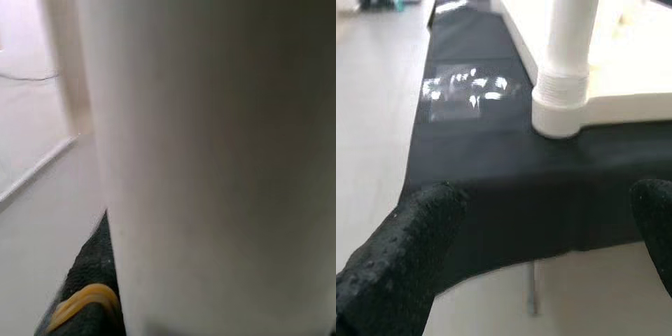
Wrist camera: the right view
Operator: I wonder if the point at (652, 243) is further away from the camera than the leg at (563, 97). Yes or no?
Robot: No
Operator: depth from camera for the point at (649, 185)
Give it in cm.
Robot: 8.9 centimetres, roughly.
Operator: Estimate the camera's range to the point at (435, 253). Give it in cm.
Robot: Around 7.8 centimetres.
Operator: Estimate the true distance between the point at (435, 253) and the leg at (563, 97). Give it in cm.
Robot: Straight line: 17.7 centimetres.
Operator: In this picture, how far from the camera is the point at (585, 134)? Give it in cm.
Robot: 25.6 centimetres or so.
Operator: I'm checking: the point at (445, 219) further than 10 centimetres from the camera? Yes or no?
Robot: No
